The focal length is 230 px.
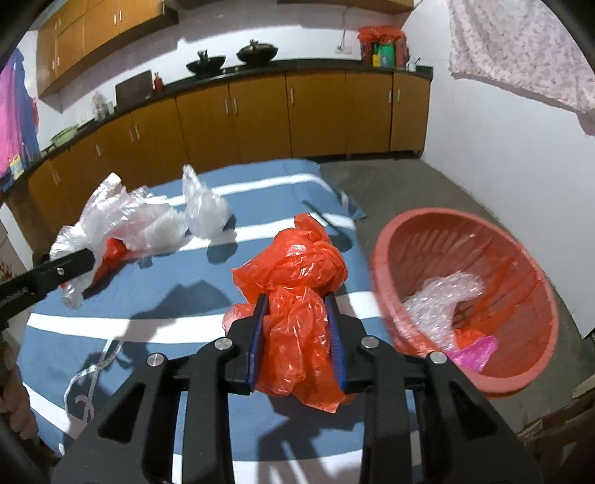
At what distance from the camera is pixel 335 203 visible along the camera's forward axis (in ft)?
1.11

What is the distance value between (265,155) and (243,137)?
22.0 cm

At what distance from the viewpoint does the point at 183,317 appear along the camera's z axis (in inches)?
7.59

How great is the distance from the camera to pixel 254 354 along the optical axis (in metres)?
0.07

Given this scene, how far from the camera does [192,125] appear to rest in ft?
4.32

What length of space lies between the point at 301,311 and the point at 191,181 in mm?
309

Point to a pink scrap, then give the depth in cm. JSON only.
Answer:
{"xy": [476, 353], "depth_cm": 20.4}

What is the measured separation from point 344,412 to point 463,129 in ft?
5.80

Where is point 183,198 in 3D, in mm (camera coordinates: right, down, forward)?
(-209, -80, 379)

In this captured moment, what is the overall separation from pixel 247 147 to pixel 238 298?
1519 millimetres

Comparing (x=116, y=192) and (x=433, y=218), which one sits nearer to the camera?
(x=116, y=192)

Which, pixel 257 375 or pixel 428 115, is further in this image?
pixel 428 115

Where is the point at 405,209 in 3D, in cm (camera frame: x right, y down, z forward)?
(60.7, -18.4, 118.2)

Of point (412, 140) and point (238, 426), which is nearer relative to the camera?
point (238, 426)

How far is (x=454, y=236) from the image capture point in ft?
1.01

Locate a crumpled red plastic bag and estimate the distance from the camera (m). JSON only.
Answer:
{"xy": [297, 293], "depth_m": 0.105}

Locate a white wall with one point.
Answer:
[502,142]

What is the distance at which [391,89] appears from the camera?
1323 mm

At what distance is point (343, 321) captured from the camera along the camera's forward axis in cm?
9.0

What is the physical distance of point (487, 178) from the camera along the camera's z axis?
106.0 centimetres

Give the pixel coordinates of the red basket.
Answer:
[483,380]
